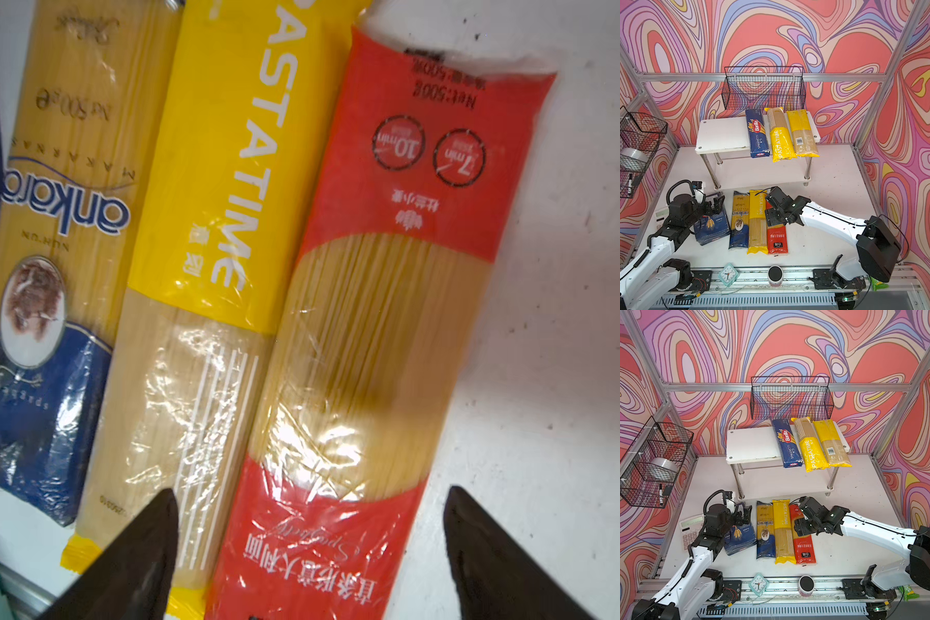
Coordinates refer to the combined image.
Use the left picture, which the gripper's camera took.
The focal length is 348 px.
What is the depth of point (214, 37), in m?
0.158
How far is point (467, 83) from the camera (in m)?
0.146
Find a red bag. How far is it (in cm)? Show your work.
Position in the image: (408, 242)
Endpoints: (281, 321), (460, 368)
Apparent size = √((460 - 281)² + (368 - 321)²) = 185 px
Real size ≈ 8.5 cm
Distance from the camera = focal length × real size / apparent size = 348 × 8.5 / 185 = 16.0 cm
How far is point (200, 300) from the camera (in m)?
0.165
